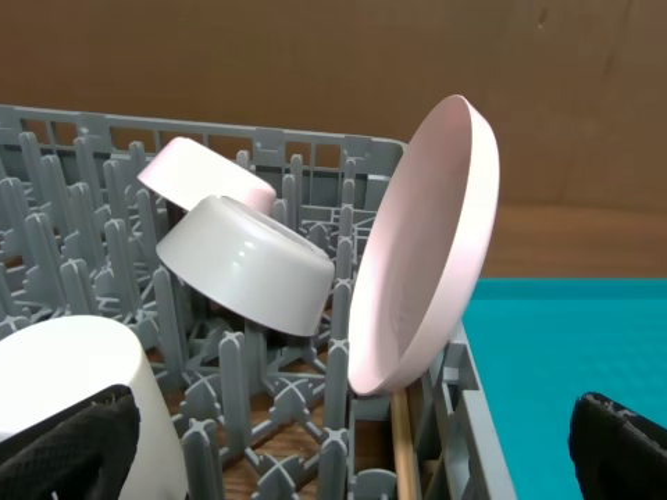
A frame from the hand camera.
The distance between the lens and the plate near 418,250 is 31.1 cm.
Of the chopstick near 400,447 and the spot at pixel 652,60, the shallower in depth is the chopstick near 400,447.
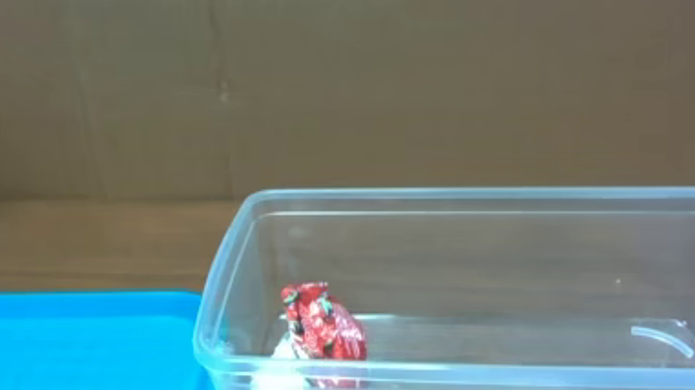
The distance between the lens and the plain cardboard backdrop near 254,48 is 57.0 cm.
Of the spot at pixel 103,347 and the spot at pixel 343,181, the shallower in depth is the spot at pixel 103,347.
